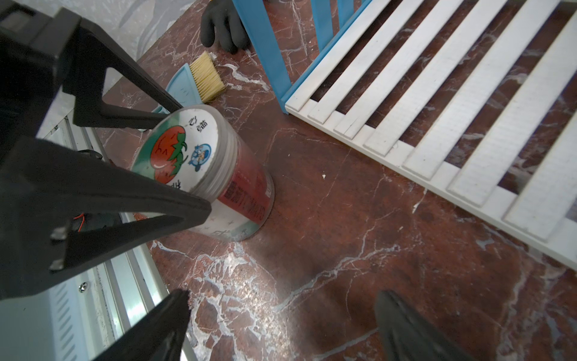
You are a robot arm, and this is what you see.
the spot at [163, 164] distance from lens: 5 inches
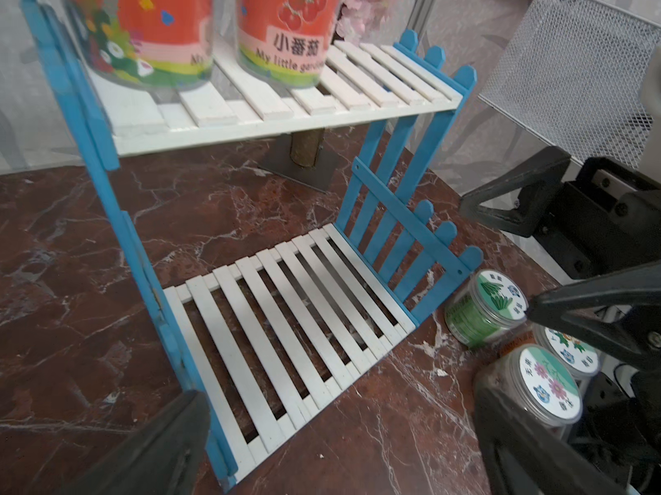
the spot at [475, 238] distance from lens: 24 inches
